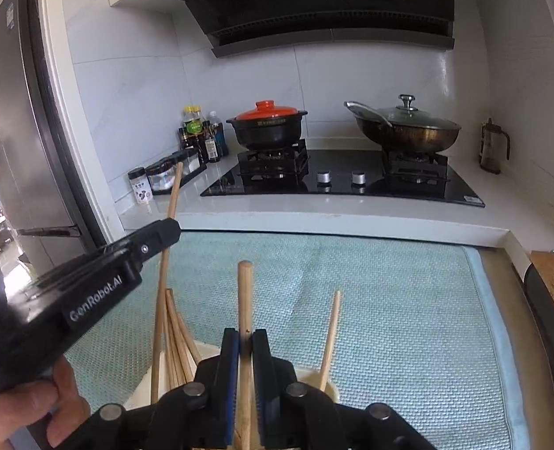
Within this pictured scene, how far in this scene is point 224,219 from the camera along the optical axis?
622 mm

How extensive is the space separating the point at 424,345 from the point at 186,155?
88.3cm

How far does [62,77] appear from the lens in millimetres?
465

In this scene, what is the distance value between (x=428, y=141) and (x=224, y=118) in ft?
2.667

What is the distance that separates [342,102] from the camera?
0.949m

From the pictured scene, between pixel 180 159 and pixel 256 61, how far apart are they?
0.506m

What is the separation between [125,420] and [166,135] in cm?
102.8

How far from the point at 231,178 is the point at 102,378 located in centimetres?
64.3

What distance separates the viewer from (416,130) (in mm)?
571

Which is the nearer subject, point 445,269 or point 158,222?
point 158,222

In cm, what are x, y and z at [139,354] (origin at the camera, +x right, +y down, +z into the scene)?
(-21.1, 19.7, 34.6)

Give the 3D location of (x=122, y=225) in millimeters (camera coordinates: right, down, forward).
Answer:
(-464, -9, 728)

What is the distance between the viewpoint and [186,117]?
3.339ft

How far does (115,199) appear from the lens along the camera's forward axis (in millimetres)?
703

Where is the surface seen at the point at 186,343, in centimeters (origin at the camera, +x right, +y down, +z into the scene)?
(-8.0, 10.6, 21.6)

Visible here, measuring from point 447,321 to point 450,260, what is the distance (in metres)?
0.159

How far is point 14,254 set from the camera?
2952 mm

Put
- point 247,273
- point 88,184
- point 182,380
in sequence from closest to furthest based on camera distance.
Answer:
point 247,273 → point 182,380 → point 88,184

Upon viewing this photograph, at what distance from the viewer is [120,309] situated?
44.1cm

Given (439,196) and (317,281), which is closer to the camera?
(317,281)

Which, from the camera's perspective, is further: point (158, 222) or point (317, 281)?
point (317, 281)

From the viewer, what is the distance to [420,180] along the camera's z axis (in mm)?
654

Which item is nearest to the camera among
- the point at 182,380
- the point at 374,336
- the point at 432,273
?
the point at 182,380
